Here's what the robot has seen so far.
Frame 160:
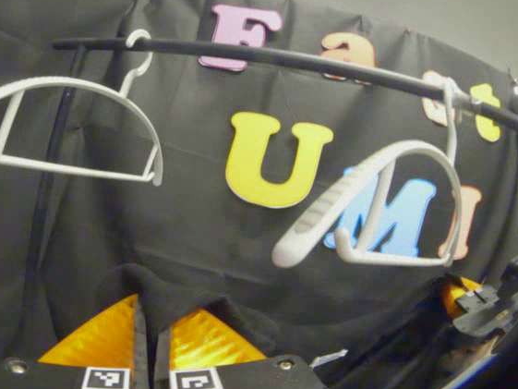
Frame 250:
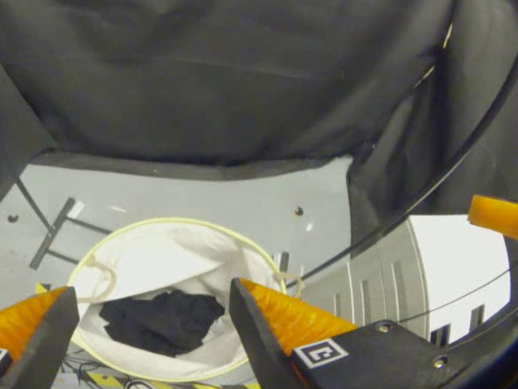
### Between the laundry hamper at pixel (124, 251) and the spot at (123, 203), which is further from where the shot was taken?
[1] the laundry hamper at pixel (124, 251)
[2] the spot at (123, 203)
[2] the spot at (123, 203)

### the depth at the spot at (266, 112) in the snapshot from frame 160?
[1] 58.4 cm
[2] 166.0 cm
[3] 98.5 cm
[3] 98.5 cm

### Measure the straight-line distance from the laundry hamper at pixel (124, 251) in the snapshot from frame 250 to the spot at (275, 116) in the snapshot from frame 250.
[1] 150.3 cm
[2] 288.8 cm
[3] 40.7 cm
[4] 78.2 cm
[4] 78.2 cm

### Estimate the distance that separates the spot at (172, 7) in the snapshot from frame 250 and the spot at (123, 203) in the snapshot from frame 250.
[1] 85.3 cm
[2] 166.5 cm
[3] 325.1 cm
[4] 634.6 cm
[1] 85.3 cm

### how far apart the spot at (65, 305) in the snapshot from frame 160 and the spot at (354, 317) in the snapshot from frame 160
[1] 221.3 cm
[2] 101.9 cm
[2] 101.9 cm

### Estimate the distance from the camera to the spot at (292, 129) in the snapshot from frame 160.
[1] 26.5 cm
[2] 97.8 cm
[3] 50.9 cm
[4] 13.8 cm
[2] 97.8 cm

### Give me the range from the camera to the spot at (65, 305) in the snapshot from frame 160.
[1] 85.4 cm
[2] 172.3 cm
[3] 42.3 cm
[1] 85.4 cm

